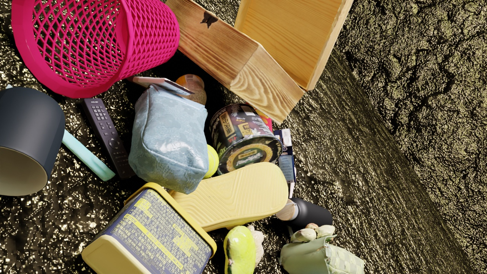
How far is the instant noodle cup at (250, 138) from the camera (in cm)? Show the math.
Edges: (217, 153), (280, 140)
Actual span across the view ~ 13.0 cm
Span in pixels = sqrt((280 - 217)**2 + (153 - 140)**2) = 64 px
Focal length ~ 350 px
Distance = focal length * actual span / span in pixels = 350 * 13.0 / 64 = 71.1 cm
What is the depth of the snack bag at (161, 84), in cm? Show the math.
Edges: (126, 78), (194, 93)
Actual span across the view ~ 11.9 cm
Span in pixels = sqrt((194 - 126)**2 + (93 - 78)**2) = 70 px
Distance = focal length * actual span / span in pixels = 350 * 11.9 / 70 = 59.5 cm
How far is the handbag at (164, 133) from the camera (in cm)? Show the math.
Edges: (168, 91), (168, 188)
Actual span across the view ~ 15.2 cm
Span in pixels = 188 - 91 = 97 px
Distance = focal length * actual span / span in pixels = 350 * 15.2 / 97 = 54.8 cm
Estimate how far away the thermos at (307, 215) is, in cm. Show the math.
Edges: (284, 206), (332, 224)
Actual span across the view ~ 11.1 cm
Span in pixels = sqrt((332 - 284)**2 + (224 - 206)**2) = 51 px
Distance = focal length * actual span / span in pixels = 350 * 11.1 / 51 = 76.2 cm
